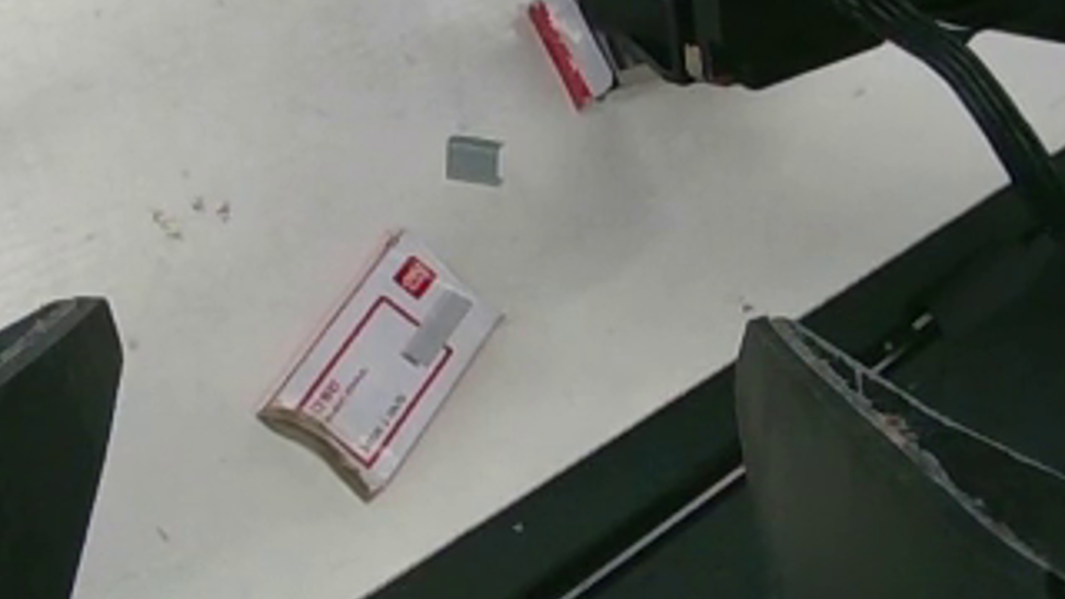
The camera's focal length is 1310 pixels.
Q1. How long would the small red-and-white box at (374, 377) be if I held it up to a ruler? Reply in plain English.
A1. close to 6.4 centimetres

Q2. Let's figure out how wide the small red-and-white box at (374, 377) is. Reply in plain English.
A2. About 3.9 centimetres, judging by the image.

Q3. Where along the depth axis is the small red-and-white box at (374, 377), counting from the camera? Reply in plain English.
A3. It's roughly 36.5 centimetres from the lens.

